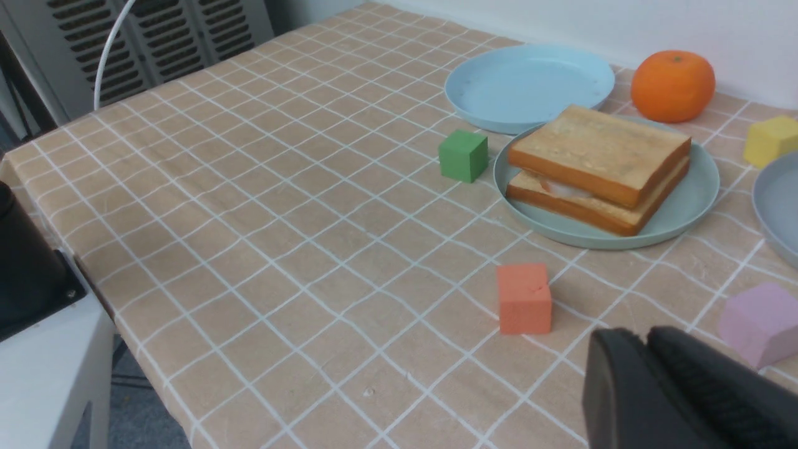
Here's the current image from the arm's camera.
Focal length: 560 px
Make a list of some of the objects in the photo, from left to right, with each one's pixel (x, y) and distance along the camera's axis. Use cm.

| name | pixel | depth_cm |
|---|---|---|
| green block | [463, 156] | 52.5 |
| light blue plate | [513, 90] | 66.4 |
| red block | [525, 300] | 37.8 |
| orange pumpkin | [669, 86] | 54.8 |
| light green plate | [694, 196] | 47.7 |
| pink block | [760, 322] | 34.2 |
| yellow block | [771, 139] | 48.2 |

